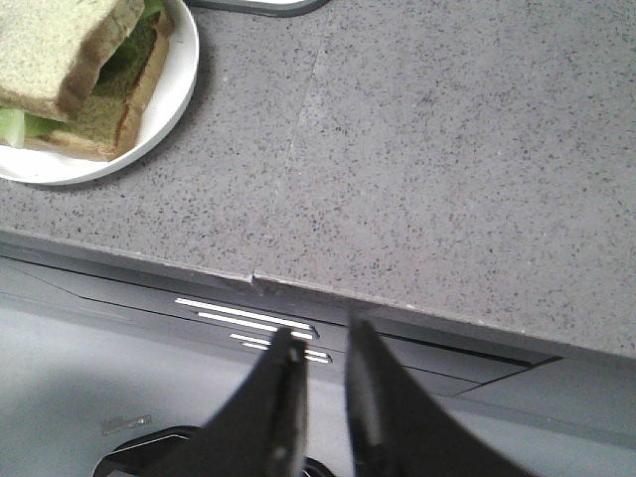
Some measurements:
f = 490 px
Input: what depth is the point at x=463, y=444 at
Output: approximately 6.6 cm
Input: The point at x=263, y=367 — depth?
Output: approximately 9.1 cm
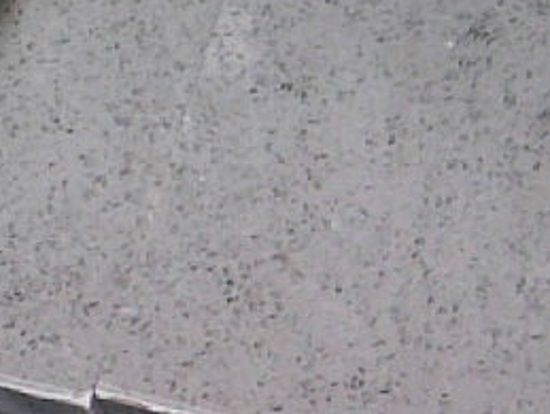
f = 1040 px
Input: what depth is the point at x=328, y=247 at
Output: approximately 31.1 cm
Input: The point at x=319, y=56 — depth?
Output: approximately 34.1 cm
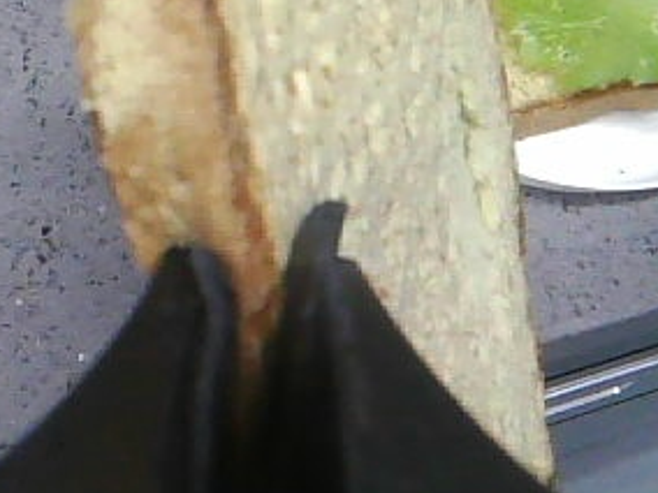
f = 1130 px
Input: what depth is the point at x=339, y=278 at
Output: approximately 11.0 cm
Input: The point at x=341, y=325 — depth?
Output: approximately 10.2 cm
